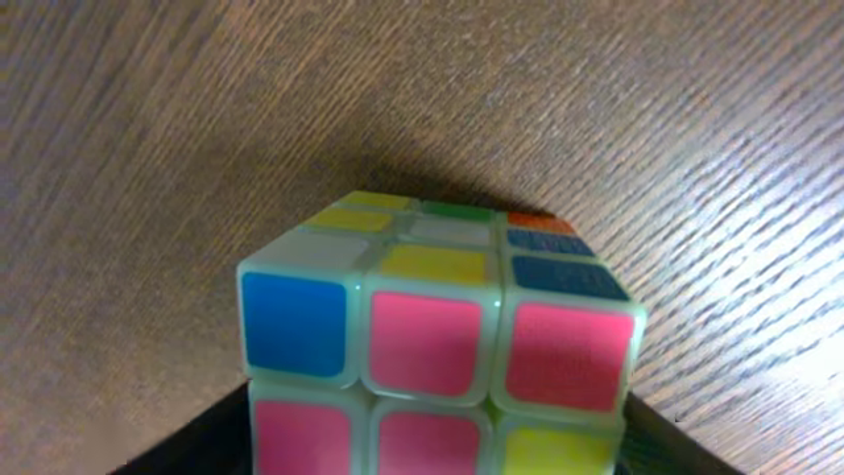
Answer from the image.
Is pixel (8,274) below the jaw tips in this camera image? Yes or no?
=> No
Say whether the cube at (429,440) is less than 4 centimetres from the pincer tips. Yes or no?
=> Yes
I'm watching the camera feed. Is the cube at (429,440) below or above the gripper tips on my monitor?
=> Below
